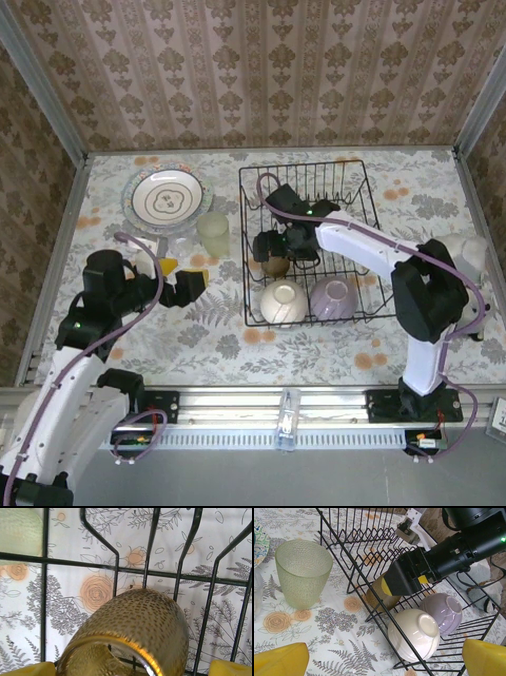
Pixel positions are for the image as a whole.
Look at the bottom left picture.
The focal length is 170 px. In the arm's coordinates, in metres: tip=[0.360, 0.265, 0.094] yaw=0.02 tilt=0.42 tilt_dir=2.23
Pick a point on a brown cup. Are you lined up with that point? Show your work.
Brown cup: at (133, 648)
Spot straight below the gripper: (152, 630)
Gap right in the image ~ 0.004 m
Gap up in the image ~ 0.017 m (as if seen from straight overhead; perspective puts the point's pixel below the landing spot)
Image right, in the arm's axes = (cos(yaw), sin(yaw)) = (cos(0.02), sin(0.02)) = (1.000, 0.020)
Image up, in the arm's axes = (-sin(yaw), cos(yaw)) = (-0.020, 1.000)
Move = gap right * image right + gap up * image up = 0.004 * (1.000, 0.020) + 0.017 * (-0.020, 1.000) = (0.004, 0.017) m
New position = tip + move = (0.360, 0.265) + (0.004, 0.017) = (0.364, 0.282) m
Length of the move = sqrt(0.004**2 + 0.017**2) = 0.017 m
Lined up (within 0.02 m)? 0.017 < 0.02, so yes
